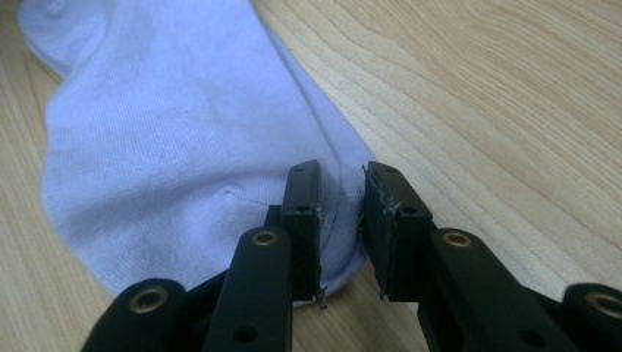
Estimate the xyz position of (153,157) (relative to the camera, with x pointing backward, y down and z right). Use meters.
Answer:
(-0.094, -0.005, -0.047)

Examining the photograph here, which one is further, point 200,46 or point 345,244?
point 200,46

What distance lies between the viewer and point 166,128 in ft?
0.326

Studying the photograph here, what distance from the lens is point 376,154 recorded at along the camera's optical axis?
118 millimetres

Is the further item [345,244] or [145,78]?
[145,78]

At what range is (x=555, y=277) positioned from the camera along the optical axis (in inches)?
4.04

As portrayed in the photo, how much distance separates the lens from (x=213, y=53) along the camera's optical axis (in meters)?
0.119

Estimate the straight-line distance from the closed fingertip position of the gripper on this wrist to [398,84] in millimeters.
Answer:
55

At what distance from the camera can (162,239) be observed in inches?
3.70

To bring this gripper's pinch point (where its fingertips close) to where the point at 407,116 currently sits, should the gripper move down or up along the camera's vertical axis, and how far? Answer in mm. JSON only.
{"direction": "up", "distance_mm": 30}

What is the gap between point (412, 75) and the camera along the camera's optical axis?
132 millimetres

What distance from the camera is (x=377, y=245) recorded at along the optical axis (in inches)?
3.13

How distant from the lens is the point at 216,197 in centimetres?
9.7

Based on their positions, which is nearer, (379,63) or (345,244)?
(345,244)

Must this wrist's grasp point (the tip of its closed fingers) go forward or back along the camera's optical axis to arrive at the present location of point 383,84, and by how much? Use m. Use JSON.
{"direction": "forward", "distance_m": 0.018}

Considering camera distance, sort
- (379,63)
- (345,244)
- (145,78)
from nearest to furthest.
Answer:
(345,244) < (145,78) < (379,63)

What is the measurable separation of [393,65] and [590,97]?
7.7 cm

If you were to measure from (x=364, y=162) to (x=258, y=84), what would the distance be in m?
0.046

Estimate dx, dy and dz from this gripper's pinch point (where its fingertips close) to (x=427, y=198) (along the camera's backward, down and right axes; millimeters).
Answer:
(-1, 2, 33)

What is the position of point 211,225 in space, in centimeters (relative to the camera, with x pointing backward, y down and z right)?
(-9.5, 1.5, -2.9)

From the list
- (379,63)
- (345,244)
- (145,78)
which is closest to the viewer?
(345,244)

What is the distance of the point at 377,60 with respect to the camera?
0.135 meters

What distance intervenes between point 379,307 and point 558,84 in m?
0.113

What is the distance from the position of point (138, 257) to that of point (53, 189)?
3.1cm

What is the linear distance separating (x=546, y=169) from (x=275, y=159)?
98mm

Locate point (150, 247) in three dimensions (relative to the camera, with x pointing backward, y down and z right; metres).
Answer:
(-0.093, 0.021, -0.047)

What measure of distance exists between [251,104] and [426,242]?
0.229 feet
